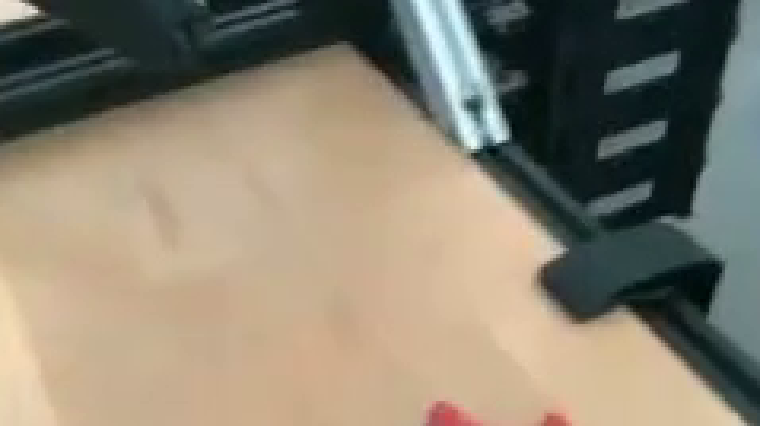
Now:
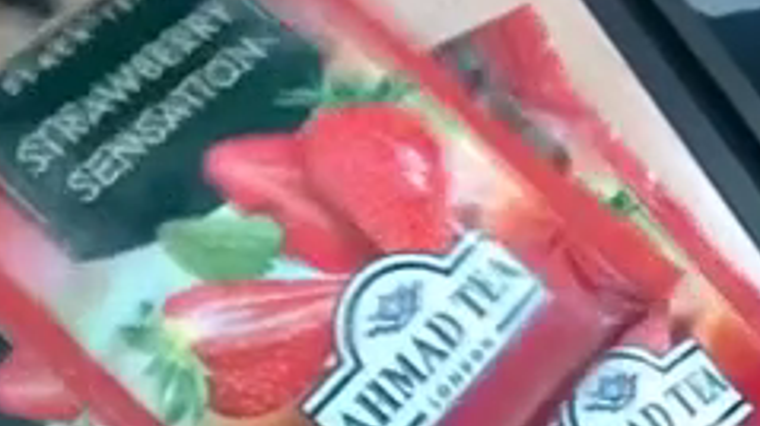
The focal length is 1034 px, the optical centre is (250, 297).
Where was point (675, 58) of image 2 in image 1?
[728, 367]
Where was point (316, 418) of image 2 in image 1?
out of view
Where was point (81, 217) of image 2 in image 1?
out of view
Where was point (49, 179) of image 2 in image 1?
out of view
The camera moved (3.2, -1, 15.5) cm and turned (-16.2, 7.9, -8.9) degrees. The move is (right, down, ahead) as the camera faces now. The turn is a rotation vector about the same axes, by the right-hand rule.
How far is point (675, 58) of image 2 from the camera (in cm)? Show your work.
In image 1: (728, 367)
Lens distortion: small
Without the rotation = (728, 367) rotated by (16.2, -7.9, 8.9) degrees = (575, 136)
Shift in x = 575 - 675 = -100 px
Pixels from centre = 575 - 250 = 325 px
Depth = (focal length · move right - pixels from centre · move ahead) / shift = (1034 · 3.2 - 325 · 15.5) / (-100) = (3308.8 - 5037.5) / (-100) = -1728.7 / (-100) = 17.3 cm
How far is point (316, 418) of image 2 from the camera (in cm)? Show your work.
In image 1: out of view, so can't triangulate
Estimated depth ≈ 11.1 cm
